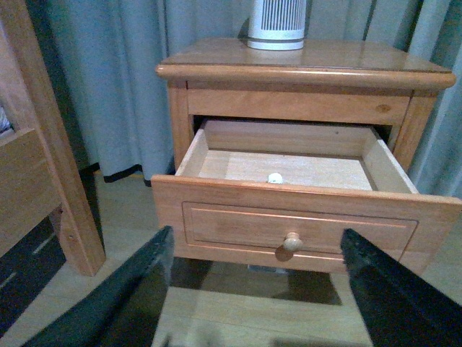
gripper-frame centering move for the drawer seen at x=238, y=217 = right by 2 mm, down by 165 mm
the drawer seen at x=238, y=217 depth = 377 mm
